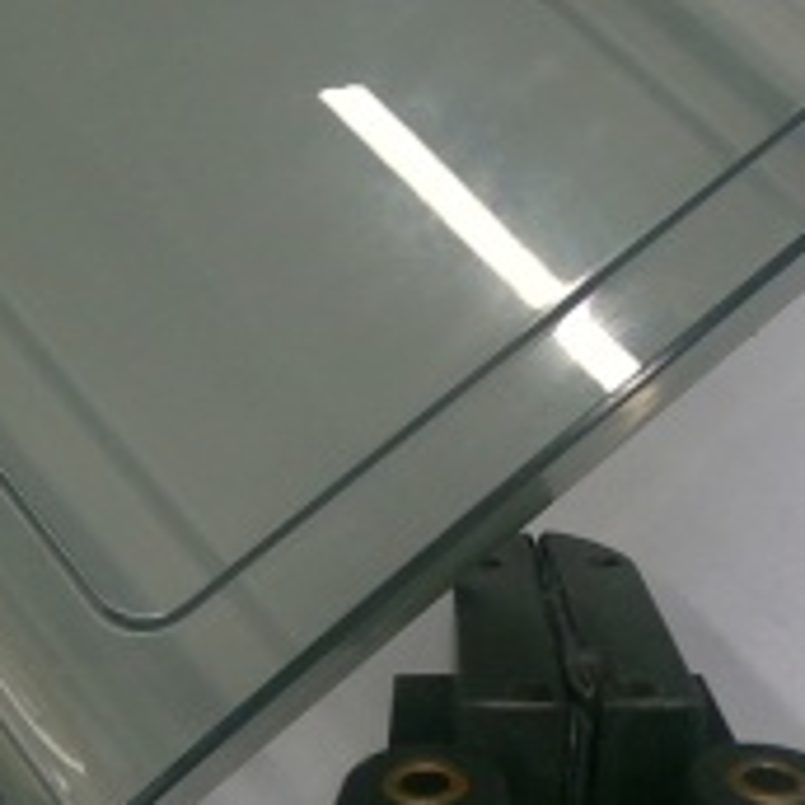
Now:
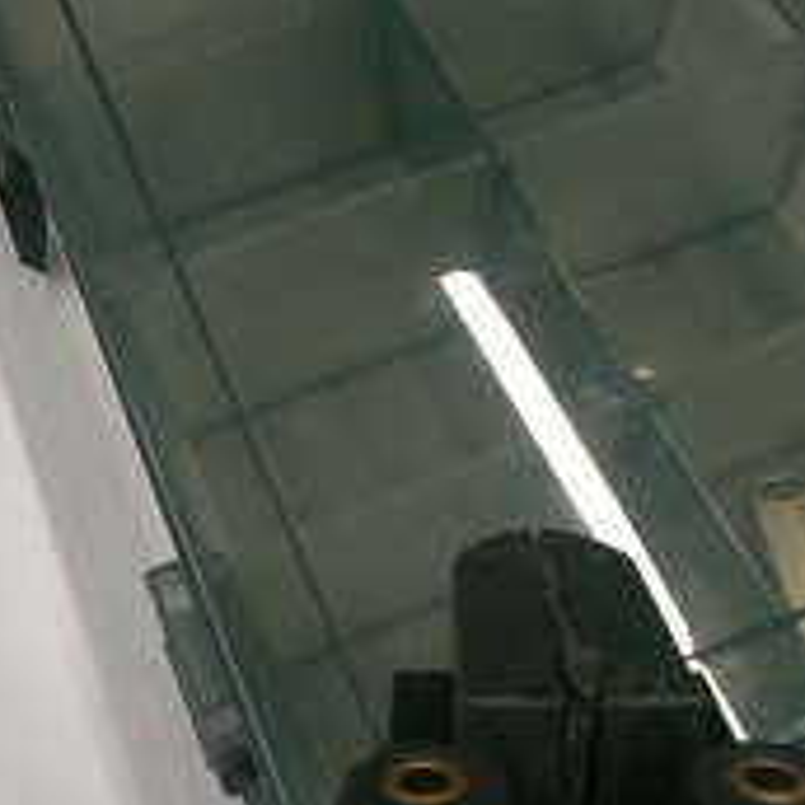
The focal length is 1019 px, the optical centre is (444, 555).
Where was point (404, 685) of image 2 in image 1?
on the gripper
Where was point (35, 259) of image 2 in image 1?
out of view
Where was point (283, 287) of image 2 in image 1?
out of view
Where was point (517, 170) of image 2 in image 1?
out of view
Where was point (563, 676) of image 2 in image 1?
on the gripper
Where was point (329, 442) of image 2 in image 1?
out of view
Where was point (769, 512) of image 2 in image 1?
out of view
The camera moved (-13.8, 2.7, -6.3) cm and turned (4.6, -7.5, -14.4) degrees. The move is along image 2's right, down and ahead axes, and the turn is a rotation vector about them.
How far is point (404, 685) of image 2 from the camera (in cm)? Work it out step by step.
In image 1: it moves with the camera, so can't triangulate
Depth ≈ 9.0 cm
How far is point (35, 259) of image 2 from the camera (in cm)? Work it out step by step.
In image 1: out of view, so can't triangulate
Depth ≈ 19.5 cm
